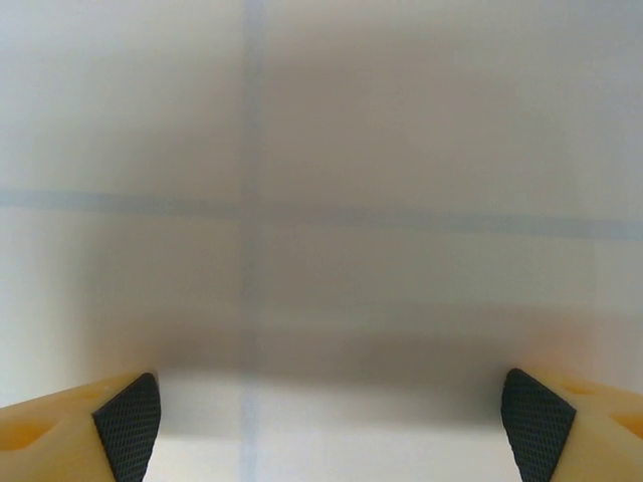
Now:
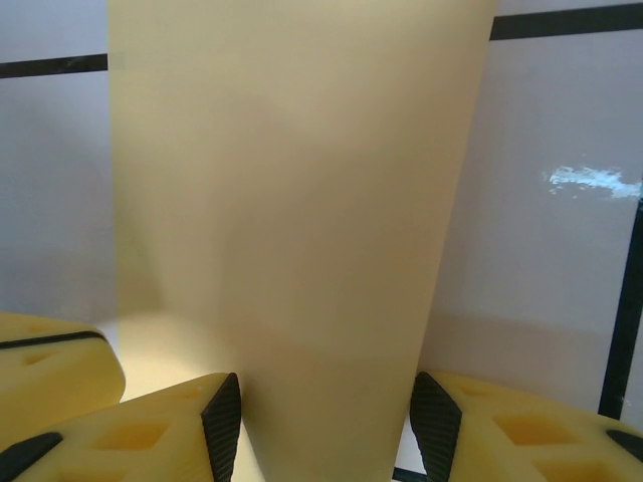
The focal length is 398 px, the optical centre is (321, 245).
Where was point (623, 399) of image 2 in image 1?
out of view
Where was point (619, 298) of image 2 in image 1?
out of view
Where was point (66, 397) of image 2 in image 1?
out of view
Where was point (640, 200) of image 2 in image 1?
out of view
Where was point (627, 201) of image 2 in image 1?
out of view
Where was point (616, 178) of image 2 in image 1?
out of view
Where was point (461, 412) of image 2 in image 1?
on the gripper
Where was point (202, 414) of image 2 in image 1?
on the gripper
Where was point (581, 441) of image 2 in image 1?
on the gripper
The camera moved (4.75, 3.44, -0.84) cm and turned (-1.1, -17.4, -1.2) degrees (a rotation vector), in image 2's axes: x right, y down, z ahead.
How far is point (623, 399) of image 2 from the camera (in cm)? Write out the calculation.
In image 1: out of view, so can't triangulate
Depth ≈ 7.8 cm
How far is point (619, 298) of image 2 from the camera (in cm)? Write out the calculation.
In image 1: out of view, so can't triangulate
Depth ≈ 7.4 cm
